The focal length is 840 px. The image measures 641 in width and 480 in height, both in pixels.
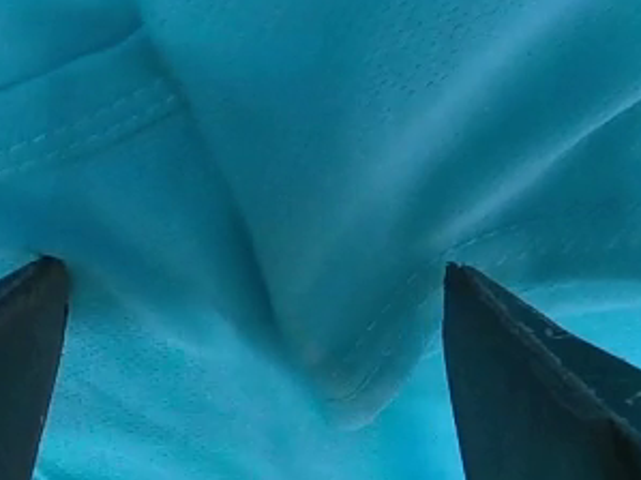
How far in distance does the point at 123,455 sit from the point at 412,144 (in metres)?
0.09

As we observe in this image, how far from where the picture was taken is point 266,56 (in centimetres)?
12.3

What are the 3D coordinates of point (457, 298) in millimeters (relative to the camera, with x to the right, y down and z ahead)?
(22, 10, 140)

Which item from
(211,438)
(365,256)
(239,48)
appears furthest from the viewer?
(211,438)

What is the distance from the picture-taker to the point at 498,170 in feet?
0.46

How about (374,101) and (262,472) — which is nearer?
(374,101)

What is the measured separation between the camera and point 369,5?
11.9cm

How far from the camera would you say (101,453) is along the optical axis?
0.572ft

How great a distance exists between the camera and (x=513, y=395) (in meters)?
0.11

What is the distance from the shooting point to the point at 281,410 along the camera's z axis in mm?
169

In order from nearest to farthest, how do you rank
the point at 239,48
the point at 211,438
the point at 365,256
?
the point at 239,48 → the point at 365,256 → the point at 211,438

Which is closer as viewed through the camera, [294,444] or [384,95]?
[384,95]

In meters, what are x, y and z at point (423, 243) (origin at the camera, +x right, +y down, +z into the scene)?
(0.018, 0.000, 0.148)

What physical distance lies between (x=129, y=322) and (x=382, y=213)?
0.05 metres

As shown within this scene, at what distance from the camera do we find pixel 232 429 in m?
0.17

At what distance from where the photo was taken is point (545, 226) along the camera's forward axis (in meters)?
0.15

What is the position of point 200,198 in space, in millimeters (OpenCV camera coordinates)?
(-20, -7, 140)

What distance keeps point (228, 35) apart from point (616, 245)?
78 mm

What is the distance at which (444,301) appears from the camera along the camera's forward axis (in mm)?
153

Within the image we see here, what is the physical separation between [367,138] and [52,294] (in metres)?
0.06

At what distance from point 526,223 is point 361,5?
0.05 m

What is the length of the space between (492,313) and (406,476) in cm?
8.1

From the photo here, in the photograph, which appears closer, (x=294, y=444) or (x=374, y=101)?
(x=374, y=101)
